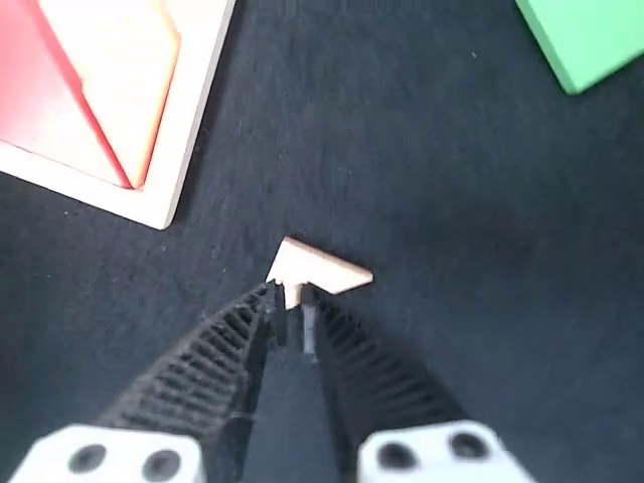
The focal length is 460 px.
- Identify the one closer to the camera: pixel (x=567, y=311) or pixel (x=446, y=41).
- pixel (x=446, y=41)
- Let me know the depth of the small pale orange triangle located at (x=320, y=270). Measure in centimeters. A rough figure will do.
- 16 cm
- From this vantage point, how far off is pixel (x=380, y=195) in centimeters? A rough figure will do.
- 16 cm
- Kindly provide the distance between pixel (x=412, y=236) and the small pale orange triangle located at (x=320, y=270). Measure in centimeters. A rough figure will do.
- 3 cm
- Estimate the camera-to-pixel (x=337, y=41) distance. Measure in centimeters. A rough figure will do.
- 15 cm
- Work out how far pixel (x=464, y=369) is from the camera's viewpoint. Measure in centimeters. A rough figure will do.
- 18 cm
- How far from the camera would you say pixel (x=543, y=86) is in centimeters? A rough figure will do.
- 15 cm
